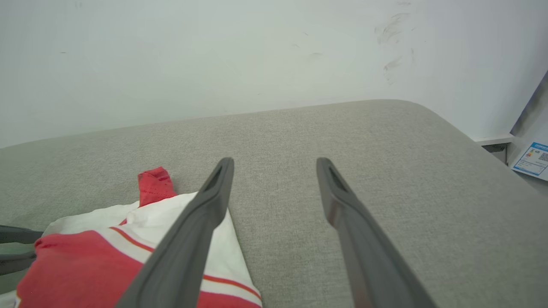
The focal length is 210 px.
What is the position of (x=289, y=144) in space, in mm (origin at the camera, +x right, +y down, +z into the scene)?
(26, -11, 331)

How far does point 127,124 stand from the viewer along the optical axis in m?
0.629

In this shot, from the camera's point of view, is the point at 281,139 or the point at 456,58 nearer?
the point at 281,139

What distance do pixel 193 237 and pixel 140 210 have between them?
18.8cm

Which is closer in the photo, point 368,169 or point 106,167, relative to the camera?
point 368,169

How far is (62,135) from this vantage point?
2.113 feet

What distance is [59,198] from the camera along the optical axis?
0.927 ft

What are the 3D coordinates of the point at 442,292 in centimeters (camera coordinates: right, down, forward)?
(14.0, 11.7, 16.3)

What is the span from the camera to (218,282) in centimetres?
15.9

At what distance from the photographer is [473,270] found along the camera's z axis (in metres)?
0.173

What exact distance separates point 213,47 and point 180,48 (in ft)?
0.277

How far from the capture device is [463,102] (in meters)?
0.630

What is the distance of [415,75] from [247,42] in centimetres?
47.3

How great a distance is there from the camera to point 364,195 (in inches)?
9.61

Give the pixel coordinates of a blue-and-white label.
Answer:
(533,159)

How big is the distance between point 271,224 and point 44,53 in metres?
0.737

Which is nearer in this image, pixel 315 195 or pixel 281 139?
pixel 315 195

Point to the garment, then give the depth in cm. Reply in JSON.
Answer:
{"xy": [86, 256], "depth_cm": 15.0}

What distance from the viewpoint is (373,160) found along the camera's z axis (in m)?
0.290
